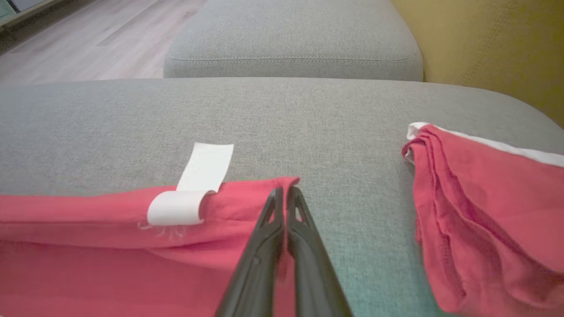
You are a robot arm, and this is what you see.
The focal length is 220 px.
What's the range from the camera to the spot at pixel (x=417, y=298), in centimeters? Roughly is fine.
12 centimeters
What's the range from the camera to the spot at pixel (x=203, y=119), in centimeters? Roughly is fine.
24 centimeters
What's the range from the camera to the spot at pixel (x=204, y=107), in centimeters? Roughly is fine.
25 centimeters
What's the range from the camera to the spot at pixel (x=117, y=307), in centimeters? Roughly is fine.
12 centimeters
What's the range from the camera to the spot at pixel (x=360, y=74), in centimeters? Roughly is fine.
43 centimeters
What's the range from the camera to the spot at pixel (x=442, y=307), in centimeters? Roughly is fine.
10 centimeters
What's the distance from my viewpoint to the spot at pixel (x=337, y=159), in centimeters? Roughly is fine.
19 centimeters
